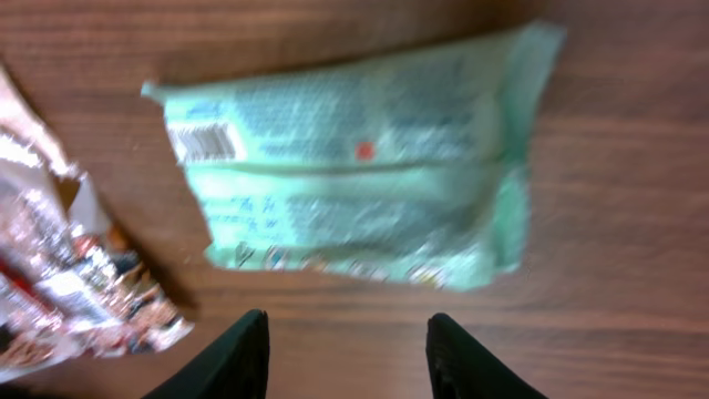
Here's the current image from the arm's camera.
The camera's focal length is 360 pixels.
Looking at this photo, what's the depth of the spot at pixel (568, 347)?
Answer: The depth of the spot at pixel (568, 347) is 150mm.
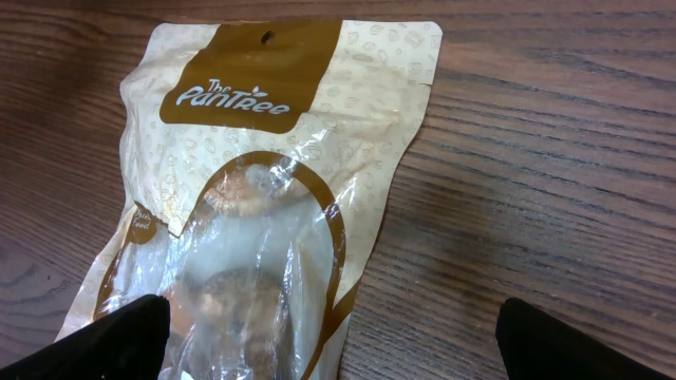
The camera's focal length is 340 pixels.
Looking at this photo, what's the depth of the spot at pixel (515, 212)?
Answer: The depth of the spot at pixel (515, 212) is 126mm.
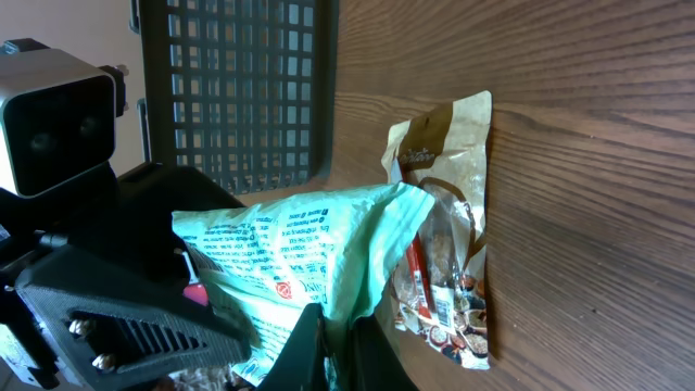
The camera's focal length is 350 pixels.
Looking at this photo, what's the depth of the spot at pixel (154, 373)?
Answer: The depth of the spot at pixel (154, 373) is 139mm.
